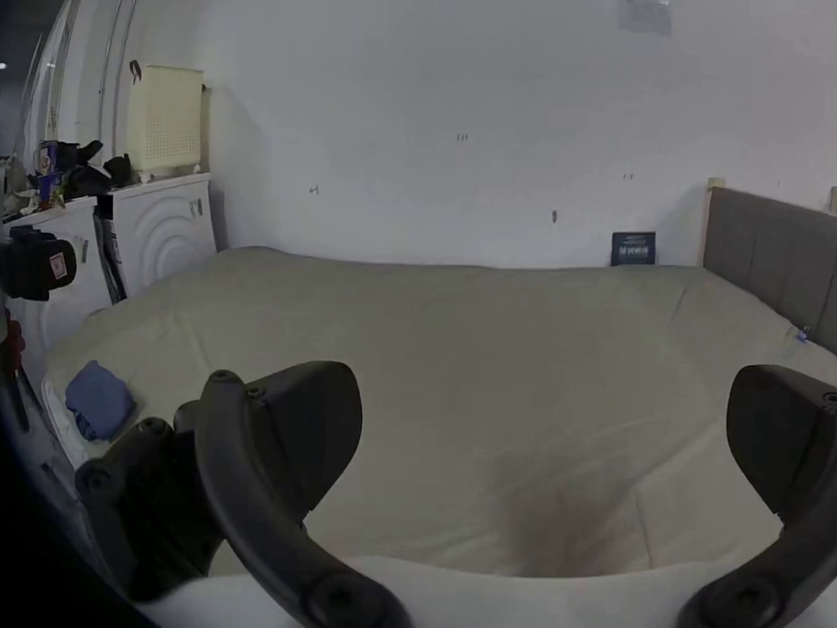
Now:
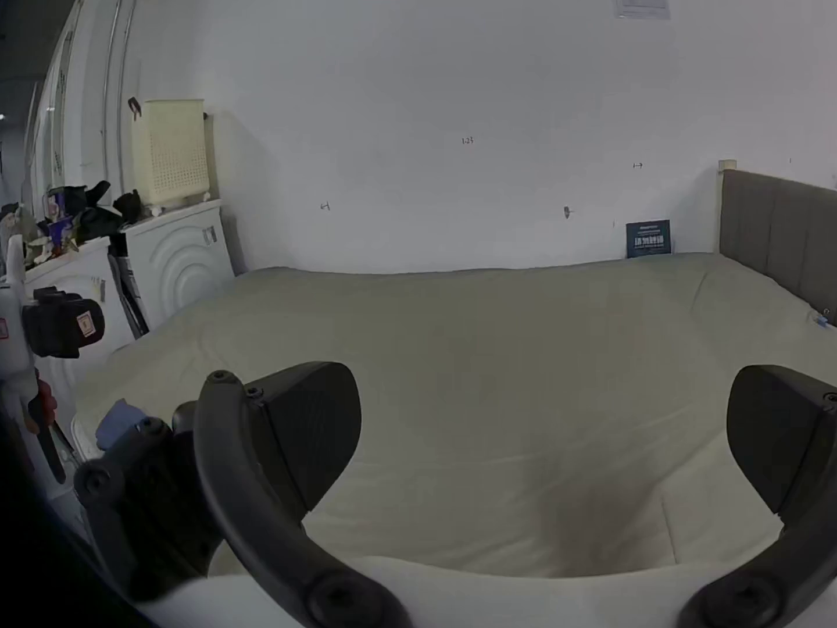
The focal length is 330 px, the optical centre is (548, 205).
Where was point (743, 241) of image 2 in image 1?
[726, 256]
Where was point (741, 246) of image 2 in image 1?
[725, 262]
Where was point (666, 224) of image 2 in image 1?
[652, 236]
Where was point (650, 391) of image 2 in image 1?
[627, 395]
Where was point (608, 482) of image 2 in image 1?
[582, 481]
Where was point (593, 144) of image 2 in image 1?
[586, 151]
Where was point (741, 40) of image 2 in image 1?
[740, 62]
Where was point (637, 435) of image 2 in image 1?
[612, 436]
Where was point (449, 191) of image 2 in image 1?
[439, 185]
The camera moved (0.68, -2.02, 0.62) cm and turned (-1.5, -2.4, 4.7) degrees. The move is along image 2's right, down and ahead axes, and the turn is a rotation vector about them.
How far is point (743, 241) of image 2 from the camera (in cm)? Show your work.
Match in image 1: (726, 256)
Lens distortion: too large to triangulate
Depth: about 96.5 cm
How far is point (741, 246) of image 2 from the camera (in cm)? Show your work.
Match in image 1: (725, 262)
Lens distortion: too large to triangulate
Depth: about 97.0 cm
